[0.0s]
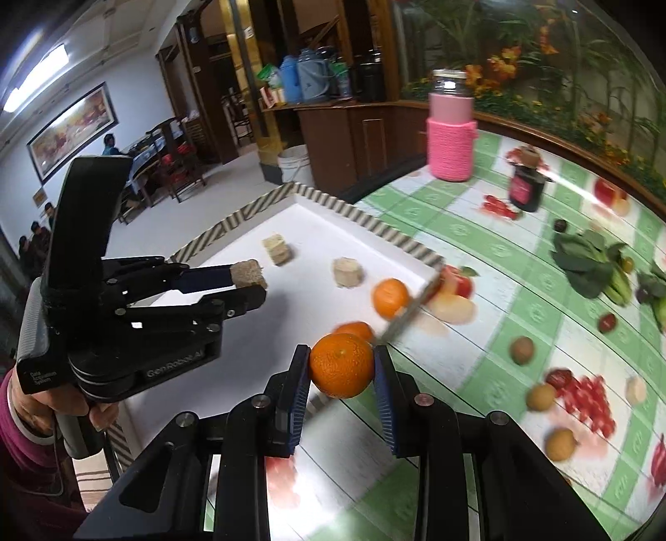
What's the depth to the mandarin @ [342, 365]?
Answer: about 0.3 feet
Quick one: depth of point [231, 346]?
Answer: about 0.7 feet
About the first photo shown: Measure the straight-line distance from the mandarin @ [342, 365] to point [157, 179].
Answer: about 13.2 feet
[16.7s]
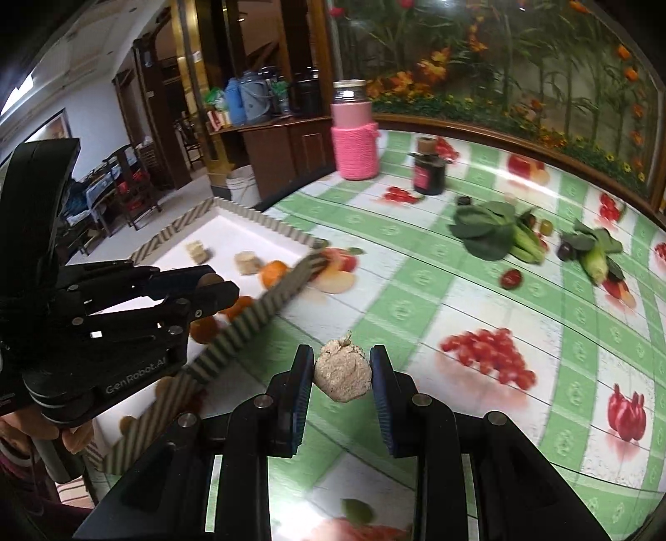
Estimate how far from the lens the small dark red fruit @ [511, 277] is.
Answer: about 0.7 feet
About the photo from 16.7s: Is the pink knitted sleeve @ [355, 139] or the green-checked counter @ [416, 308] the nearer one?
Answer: the green-checked counter
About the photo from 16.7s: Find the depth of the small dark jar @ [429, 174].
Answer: about 1.2 feet
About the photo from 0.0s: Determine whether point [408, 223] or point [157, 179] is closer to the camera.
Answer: point [408, 223]
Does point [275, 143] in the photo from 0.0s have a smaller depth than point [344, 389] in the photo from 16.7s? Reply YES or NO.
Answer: NO
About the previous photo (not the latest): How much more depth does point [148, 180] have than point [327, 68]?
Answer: about 5.1 feet
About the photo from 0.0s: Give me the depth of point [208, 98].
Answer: about 7.8 feet
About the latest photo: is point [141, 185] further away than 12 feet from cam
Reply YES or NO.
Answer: NO
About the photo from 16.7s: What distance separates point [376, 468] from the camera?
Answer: about 0.5 feet
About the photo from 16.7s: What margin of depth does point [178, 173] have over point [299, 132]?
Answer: about 5.4 feet
